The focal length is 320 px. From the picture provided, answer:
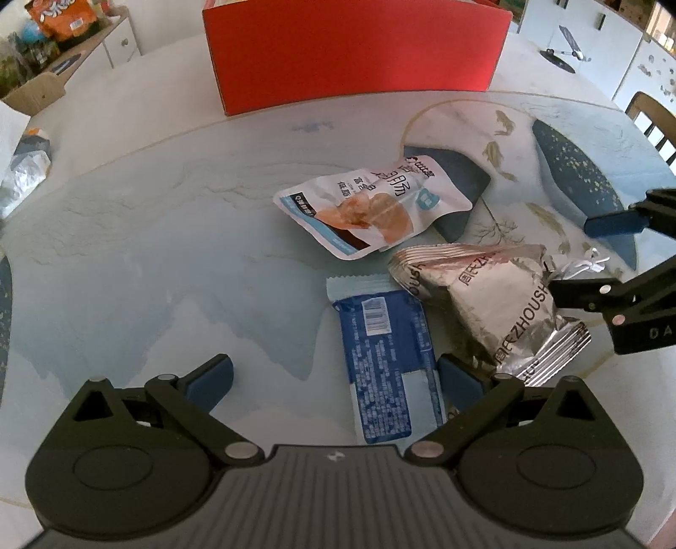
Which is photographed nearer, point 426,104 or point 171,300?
point 171,300

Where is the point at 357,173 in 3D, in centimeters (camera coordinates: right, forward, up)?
(1.5, 20.2, 7.2)

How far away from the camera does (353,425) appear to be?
14.2 cm

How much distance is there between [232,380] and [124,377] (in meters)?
0.073

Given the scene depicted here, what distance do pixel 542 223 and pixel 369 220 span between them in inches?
5.48

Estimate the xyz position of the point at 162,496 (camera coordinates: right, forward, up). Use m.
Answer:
(-0.032, 0.041, -0.039)

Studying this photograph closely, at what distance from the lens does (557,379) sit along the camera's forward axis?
14.7 centimetres

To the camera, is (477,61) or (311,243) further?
(477,61)

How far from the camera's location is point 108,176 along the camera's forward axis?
22.0cm

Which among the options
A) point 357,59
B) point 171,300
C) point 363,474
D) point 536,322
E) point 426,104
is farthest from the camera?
point 426,104

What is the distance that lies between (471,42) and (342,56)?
0.129m

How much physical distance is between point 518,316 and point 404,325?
0.179 ft

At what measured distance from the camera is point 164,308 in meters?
0.167

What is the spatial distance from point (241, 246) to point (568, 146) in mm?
340

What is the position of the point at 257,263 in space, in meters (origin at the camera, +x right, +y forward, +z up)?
(-0.045, 0.181, 0.010)

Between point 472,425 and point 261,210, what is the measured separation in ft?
0.573

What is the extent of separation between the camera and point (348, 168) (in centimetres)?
21.5

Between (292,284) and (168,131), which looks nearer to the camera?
(292,284)

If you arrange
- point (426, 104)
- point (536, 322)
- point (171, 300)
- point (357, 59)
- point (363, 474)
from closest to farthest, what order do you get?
1. point (363, 474)
2. point (536, 322)
3. point (171, 300)
4. point (357, 59)
5. point (426, 104)

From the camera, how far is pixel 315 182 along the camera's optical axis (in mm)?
194

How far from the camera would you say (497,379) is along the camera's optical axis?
91mm

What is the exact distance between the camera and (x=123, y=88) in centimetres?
30.1

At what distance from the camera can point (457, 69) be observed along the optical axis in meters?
0.248
